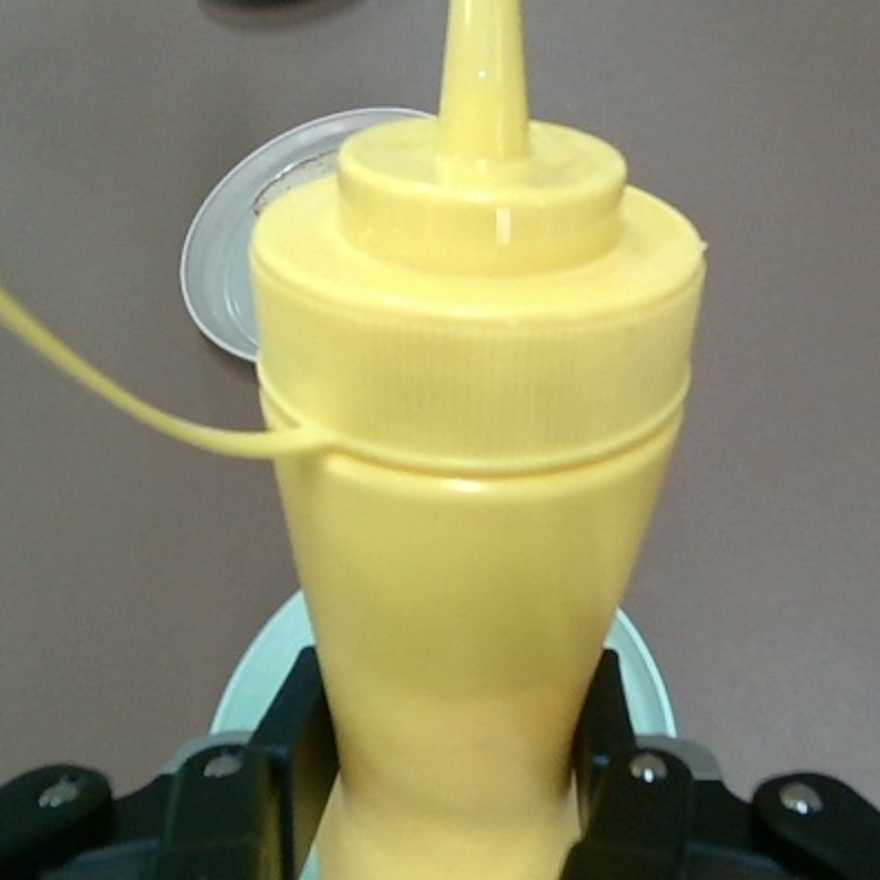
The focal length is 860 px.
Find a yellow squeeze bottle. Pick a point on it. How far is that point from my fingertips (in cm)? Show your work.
Where the fingertips would meet: pixel (463, 699), depth ~ 16.4 cm
Yellow squeeze bottle: pixel (477, 304), depth ~ 9.4 cm
Forward = object depth - fingertip depth = 9.4 - 16.4 = -7.0 cm
Right of the fingertips ~ 0.6 cm
Down from the fingertips ~ -6.9 cm
Distance = sqrt(forward**2 + right**2 + down**2) = sqrt((-7.0)**2 + 0.6**2 + (-6.9)**2) = 9.8 cm
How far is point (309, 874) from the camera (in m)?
0.213
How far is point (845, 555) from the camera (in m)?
0.379
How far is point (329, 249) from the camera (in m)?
0.099
